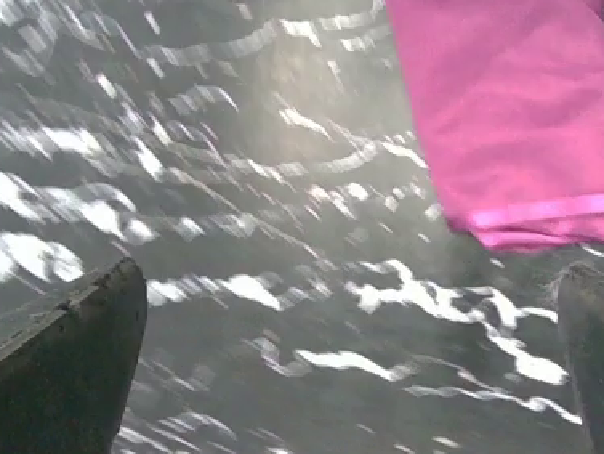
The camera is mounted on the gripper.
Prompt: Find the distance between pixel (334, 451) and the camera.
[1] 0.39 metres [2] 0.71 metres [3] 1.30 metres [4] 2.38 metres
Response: 1

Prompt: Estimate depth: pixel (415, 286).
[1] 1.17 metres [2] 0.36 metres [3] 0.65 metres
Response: 2

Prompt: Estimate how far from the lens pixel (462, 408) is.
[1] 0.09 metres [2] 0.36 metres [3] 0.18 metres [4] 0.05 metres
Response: 2

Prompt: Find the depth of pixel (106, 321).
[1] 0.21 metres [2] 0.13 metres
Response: 2

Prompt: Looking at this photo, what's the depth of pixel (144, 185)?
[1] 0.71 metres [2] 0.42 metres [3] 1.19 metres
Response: 2

